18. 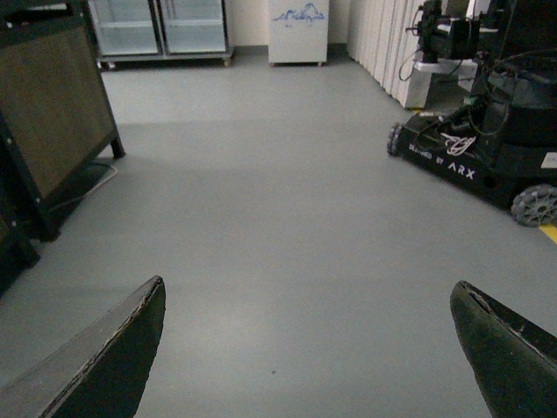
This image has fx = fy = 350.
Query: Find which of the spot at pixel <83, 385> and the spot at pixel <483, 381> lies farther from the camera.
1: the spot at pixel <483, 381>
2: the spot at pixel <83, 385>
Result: 1
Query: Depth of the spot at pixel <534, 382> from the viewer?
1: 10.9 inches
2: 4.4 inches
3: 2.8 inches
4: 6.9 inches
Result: 3
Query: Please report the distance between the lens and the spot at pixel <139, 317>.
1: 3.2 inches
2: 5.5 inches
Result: 1
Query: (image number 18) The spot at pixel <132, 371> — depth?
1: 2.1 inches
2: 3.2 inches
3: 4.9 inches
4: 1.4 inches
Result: 2
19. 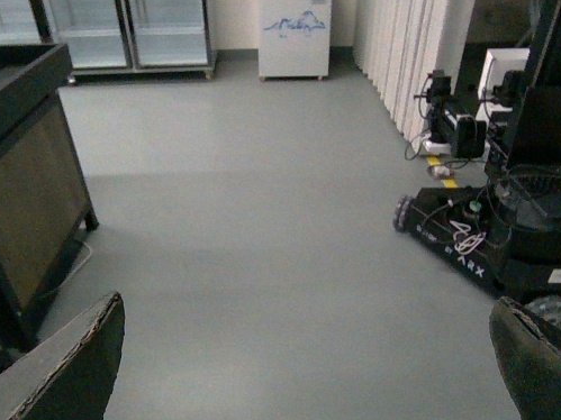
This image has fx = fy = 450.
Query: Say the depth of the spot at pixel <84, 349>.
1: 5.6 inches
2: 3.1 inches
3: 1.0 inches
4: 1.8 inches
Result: 2
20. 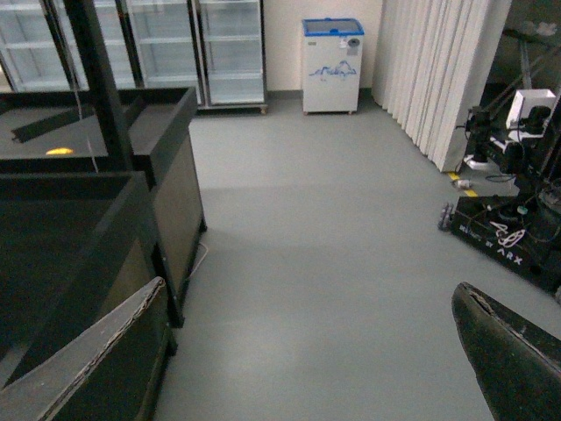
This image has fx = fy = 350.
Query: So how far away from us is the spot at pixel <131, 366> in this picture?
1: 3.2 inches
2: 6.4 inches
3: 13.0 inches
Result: 1
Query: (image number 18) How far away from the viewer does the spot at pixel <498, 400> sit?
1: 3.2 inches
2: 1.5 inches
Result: 1
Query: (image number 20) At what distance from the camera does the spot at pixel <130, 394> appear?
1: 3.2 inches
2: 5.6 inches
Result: 1
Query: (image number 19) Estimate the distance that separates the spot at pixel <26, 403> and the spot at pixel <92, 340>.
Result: 0.7 inches
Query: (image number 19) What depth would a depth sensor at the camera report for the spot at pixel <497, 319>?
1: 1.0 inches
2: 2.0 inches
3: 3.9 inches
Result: 3
